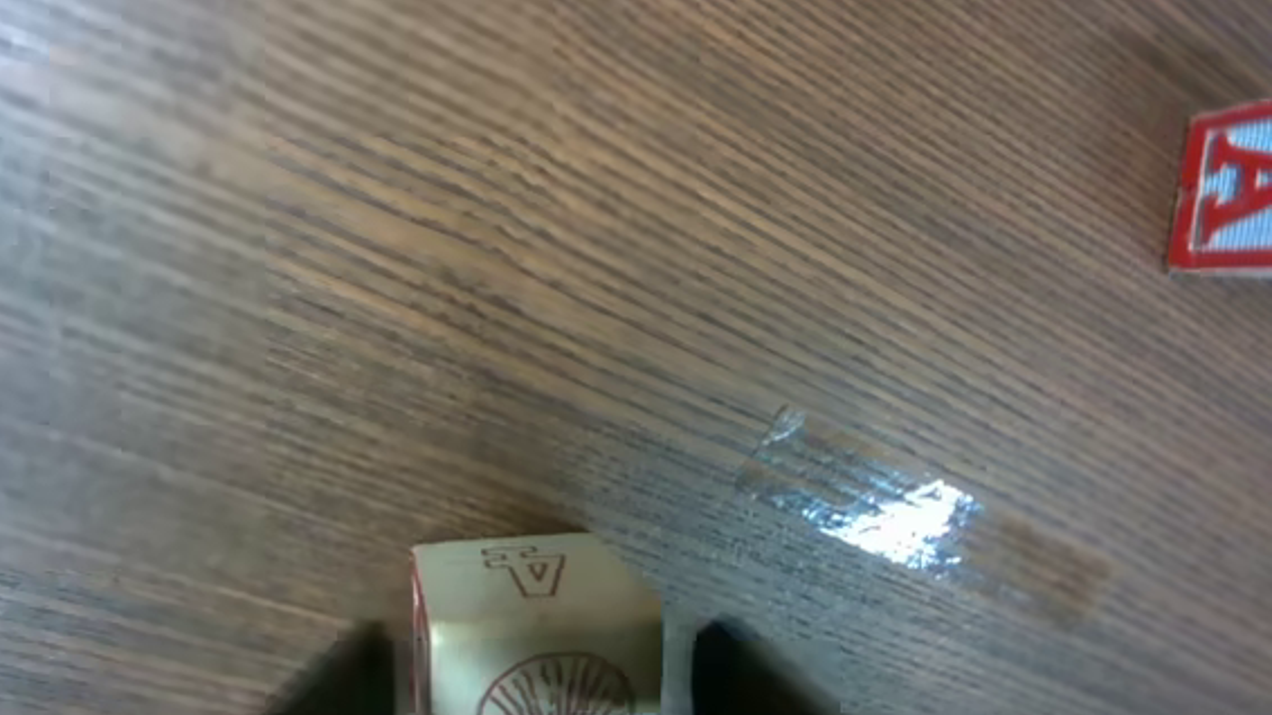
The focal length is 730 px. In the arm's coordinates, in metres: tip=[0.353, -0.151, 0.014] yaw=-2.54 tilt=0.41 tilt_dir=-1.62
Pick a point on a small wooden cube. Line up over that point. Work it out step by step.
Small wooden cube: at (533, 711)
Where the gripper would land: (548, 658)
Gap right in the picture ≈ -0.003 m
Gap up in the picture ≈ -0.004 m
Picture right, in the arm's axes = (cos(yaw), sin(yaw)) = (cos(-2.54), sin(-2.54)) = (-0.824, -0.566)
Picture up, in the arm's axes = (-sin(yaw), cos(yaw)) = (0.566, -0.824)
Move = gap right × picture right + gap up × picture up = -0.003 × (-0.824, -0.566) + (-0.004) × (0.566, -0.824) = (0.000, 0.005) m
Goal = tip + move = (0.353, -0.151) + (0.000, 0.005) = (0.353, -0.146) m
Distance to move = √(0.000² + 0.005²) = 0.005 m
Lined up before the move (within 0.02 m)? 0.005 < 0.02, so yes
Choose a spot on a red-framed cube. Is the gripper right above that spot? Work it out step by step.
Red-framed cube: at (1225, 185)
Where the gripper would land: (548, 658)
Gap right in the picture ≈ 0.134 m
Gap up in the picture ≈ 0.069 m
Picture right, in the arm's axes = (cos(yaw), sin(yaw)) = (cos(-2.54), sin(-2.54)) = (-0.824, -0.566)
Picture up, in the arm's axes = (-sin(yaw), cos(yaw)) = (0.566, -0.824)
Move = gap right × picture right + gap up × picture up = 0.134 × (-0.824, -0.566) + 0.069 × (0.566, -0.824) = (-0.071, -0.133) m
Goal = tip + move = (0.353, -0.151) + (-0.071, -0.133) = (0.282, -0.284) m
Distance to move = √((-0.071)² + (-0.133)²) = 0.151 m
Lined up (within 0.02 m)? 0.151 ≥ 0.02, so no
